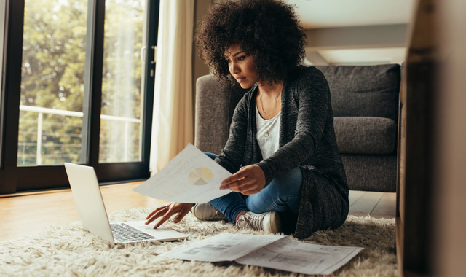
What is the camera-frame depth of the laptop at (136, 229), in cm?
103.9
